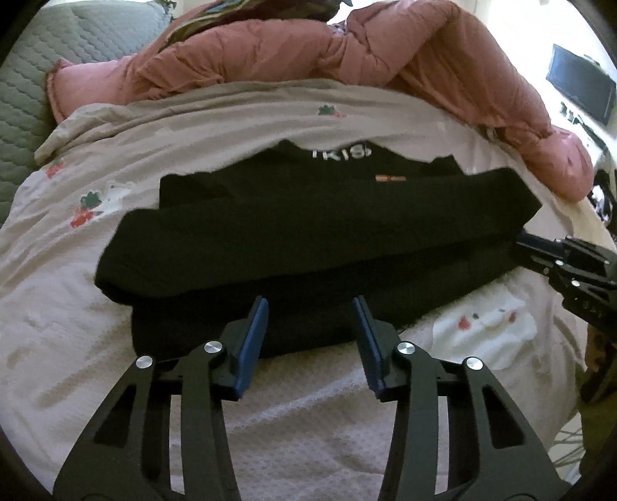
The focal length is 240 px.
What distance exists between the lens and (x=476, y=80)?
379 mm

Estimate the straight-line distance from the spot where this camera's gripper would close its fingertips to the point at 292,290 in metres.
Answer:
0.02

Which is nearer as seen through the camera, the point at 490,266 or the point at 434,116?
the point at 490,266

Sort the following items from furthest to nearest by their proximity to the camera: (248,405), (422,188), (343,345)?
(422,188) > (343,345) > (248,405)

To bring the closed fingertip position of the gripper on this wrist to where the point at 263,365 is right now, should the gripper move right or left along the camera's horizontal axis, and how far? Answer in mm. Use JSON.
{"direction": "left", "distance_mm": 27}

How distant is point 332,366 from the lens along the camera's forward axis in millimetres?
133

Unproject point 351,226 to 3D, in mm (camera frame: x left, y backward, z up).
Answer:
(-28, -152, 13)

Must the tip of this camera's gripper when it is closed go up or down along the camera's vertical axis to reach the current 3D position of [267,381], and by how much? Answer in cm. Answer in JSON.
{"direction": "down", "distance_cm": 4.6}

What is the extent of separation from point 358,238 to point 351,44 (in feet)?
1.76

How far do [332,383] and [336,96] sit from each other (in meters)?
0.53

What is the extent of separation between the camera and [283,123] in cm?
34.7

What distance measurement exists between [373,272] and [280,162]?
182 millimetres

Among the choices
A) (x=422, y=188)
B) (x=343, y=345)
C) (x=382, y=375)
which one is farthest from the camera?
(x=422, y=188)

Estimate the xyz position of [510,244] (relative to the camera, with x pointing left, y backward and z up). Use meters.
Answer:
(-0.224, -0.192, 0.002)

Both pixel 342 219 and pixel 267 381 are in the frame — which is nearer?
pixel 267 381

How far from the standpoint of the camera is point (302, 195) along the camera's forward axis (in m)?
0.16

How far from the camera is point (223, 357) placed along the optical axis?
0.07 metres

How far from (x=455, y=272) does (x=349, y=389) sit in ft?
0.41

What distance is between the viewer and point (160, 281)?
0.375 feet

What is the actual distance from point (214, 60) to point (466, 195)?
50.4cm

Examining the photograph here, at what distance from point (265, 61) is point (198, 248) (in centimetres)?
47.3

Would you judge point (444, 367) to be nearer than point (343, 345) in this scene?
Yes

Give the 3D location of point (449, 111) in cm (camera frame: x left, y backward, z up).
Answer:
(-40.7, -51.2, 38.5)

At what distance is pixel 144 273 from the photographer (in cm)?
11.2

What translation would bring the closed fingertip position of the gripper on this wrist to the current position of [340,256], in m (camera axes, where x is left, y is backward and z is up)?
(-0.020, -0.016, 0.028)

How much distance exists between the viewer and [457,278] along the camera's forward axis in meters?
0.17

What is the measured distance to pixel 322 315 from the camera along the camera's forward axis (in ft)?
0.47
